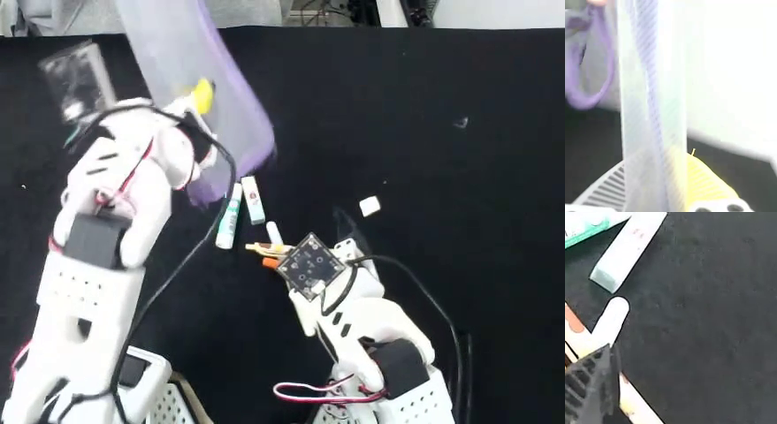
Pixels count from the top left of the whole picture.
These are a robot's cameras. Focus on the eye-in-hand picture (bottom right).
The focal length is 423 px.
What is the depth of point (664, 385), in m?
0.22
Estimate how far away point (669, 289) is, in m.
0.25
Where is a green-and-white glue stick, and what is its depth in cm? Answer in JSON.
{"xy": [566, 227], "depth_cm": 22.6}
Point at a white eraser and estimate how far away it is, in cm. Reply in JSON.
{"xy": [628, 245], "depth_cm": 23.3}
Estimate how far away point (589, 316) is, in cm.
22.5
